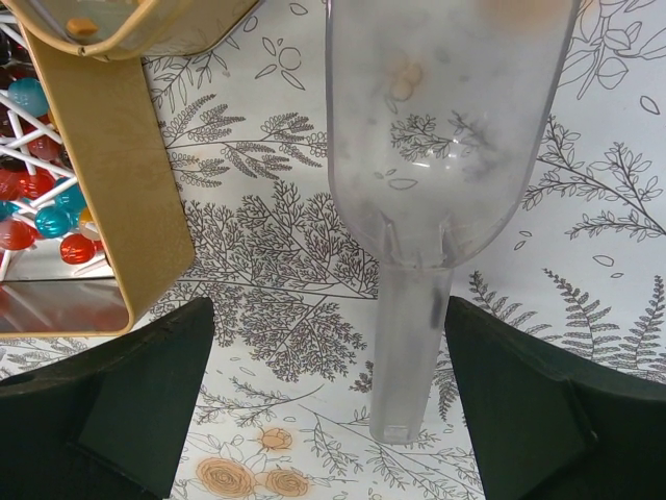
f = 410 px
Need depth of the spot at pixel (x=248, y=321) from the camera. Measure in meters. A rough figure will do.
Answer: 0.20
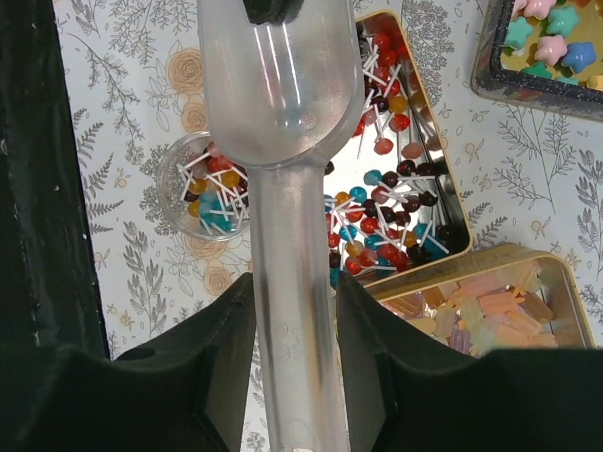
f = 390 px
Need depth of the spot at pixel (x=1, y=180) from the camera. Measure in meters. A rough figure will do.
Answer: 0.36
